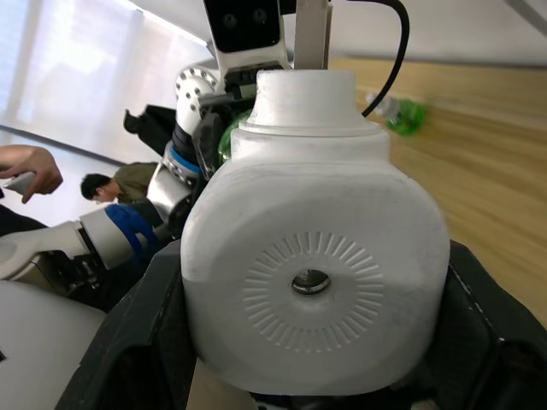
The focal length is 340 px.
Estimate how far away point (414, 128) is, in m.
0.464
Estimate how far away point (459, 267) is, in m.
0.071
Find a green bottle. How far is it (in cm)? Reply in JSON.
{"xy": [403, 115], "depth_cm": 45.4}
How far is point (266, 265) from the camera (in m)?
0.068
